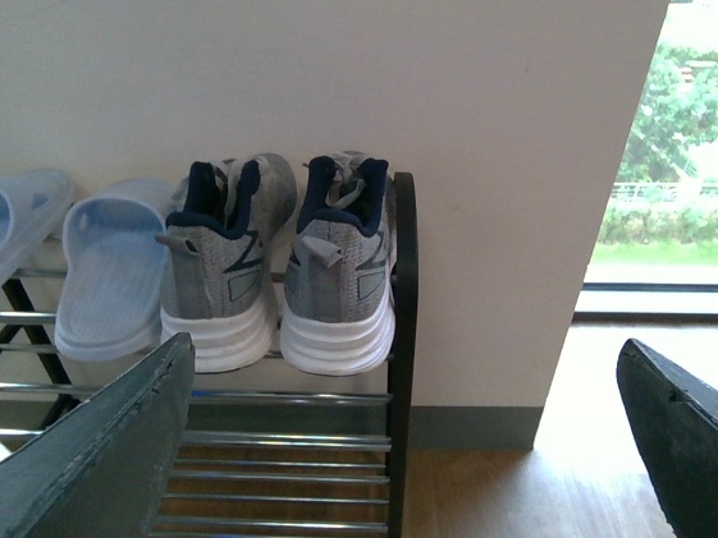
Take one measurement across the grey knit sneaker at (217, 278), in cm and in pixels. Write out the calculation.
True size ≈ 17.1 cm
Edge pixels: (203, 370), (236, 159)
Apparent size = √((236 − 203)² + (370 − 159)²) = 214 px
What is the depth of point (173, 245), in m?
0.337
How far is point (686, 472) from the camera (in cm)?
8.0
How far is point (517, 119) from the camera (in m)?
0.522
